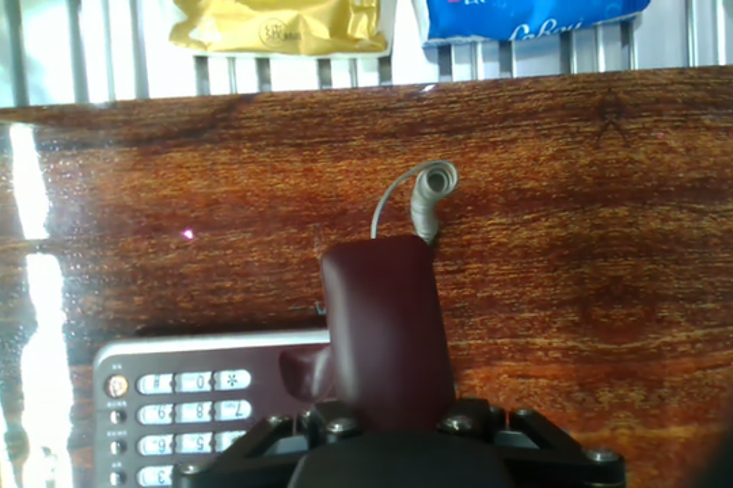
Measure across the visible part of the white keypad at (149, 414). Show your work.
True size ≈ 2.0 cm
Endpoints: (137, 414), (171, 414)
Size in pixels = 171 − 137 = 34 px
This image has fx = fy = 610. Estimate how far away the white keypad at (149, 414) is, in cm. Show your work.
Depth = focal length × true size ÷ size in pixels = 610 × 2.0 ÷ 34 = 35.9 cm
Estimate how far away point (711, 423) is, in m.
0.414
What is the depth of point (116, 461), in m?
0.370
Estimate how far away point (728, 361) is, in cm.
41.1
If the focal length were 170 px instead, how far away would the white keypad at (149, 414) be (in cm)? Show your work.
Depth = focal length × true size ÷ size in pixels = 170 × 2.0 ÷ 34 = 10.0 cm
